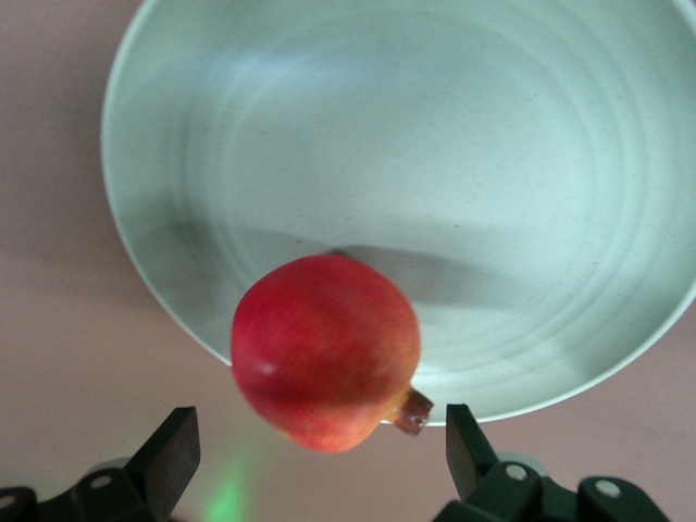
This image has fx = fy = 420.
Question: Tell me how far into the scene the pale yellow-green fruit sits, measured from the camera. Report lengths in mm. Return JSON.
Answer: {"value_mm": null}

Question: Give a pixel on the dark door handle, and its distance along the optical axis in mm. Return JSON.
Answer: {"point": null, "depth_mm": null}

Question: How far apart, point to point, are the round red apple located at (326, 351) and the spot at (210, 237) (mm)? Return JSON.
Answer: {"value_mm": 82}

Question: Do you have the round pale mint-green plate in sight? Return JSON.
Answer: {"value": true}

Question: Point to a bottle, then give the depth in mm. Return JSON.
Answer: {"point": null, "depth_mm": null}

